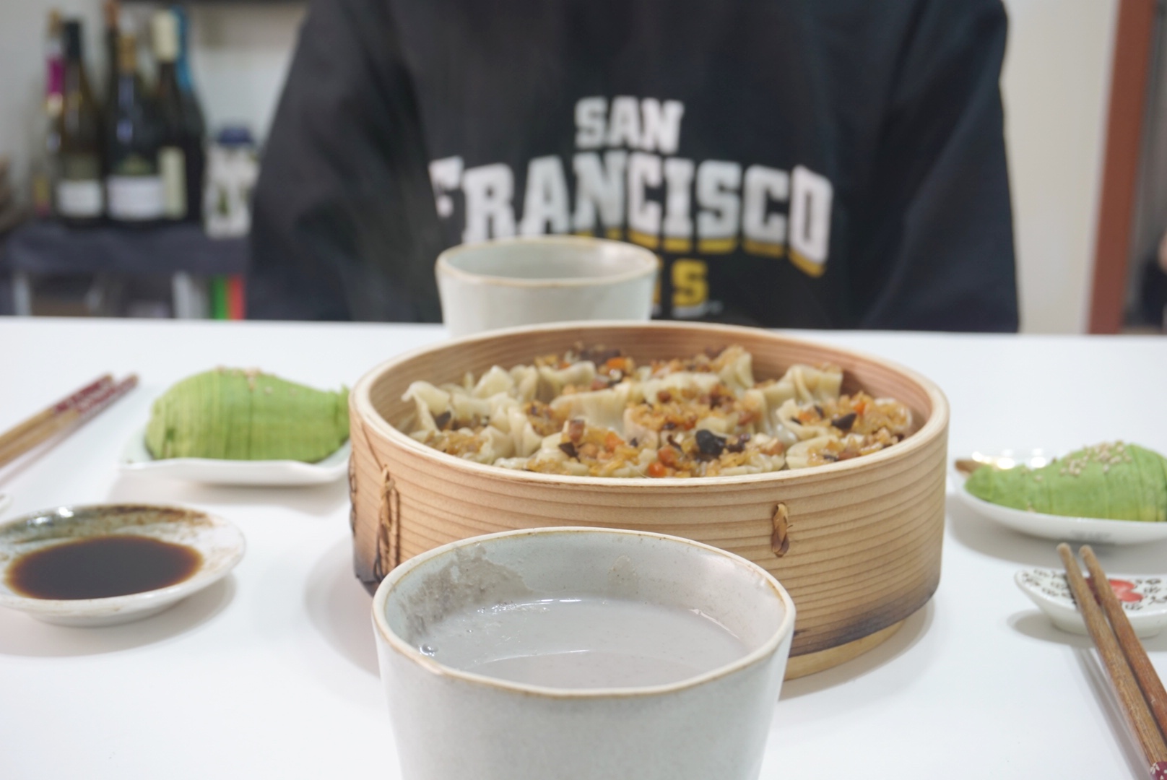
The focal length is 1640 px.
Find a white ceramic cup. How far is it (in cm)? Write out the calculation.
Location: (543, 283)
Edges: (437, 287), (655, 276)
Apparent span = √((655 − 437)² + (287 − 276)²) = 218 px
Actual span ≈ 10.8 cm
Distance from the camera = focal length × actual span ÷ apparent span = 1640 × 10.8 ÷ 218 = 81.2 cm
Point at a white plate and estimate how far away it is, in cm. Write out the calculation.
Location: (234, 467)
Edges: (121, 463), (348, 471)
Apparent span = √((348 − 121)² + (471 − 463)²) = 227 px
Actual span ≈ 9.9 cm
Distance from the camera = focal length × actual span ÷ apparent span = 1640 × 9.9 ÷ 227 = 71.5 cm
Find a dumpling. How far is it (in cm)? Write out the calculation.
Location: (596, 406)
Edges: (551, 408), (627, 405)
Apparent span = √((627 − 551)² + (408 − 405)²) = 76 px
Actual span ≈ 3.2 cm
Distance from the camera = focal length × actual span ÷ apparent span = 1640 × 3.2 ÷ 76 = 69.1 cm
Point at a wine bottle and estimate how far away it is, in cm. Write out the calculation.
Location: (191, 120)
Edges: (178, 6), (198, 221)
Apparent span = √((198 − 178)² + (221 − 6)²) = 216 px
Actual span ≈ 25.8 cm
Distance from the camera = focal length × actual span ÷ apparent span = 1640 × 25.8 ÷ 216 = 195.9 cm
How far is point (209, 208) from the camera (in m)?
1.917
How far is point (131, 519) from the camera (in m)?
0.658
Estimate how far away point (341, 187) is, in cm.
128.2
